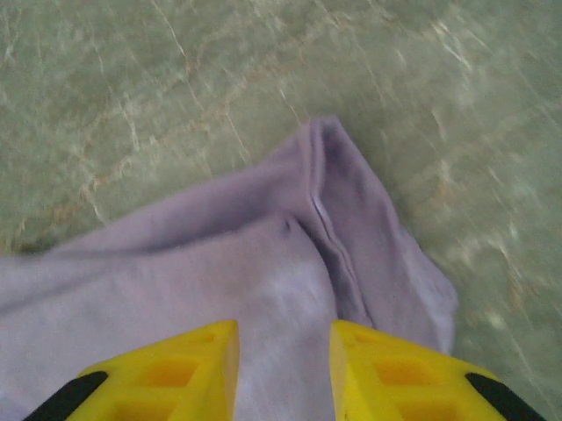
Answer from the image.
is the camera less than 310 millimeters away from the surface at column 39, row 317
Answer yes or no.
yes
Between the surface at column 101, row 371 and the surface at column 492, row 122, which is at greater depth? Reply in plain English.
Looking at the surface at column 101, row 371 and the surface at column 492, row 122, the one further back is the surface at column 492, row 122.
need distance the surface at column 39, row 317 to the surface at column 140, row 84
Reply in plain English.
Going straight from the surface at column 39, row 317 to the surface at column 140, row 84 covers 94 millimeters.
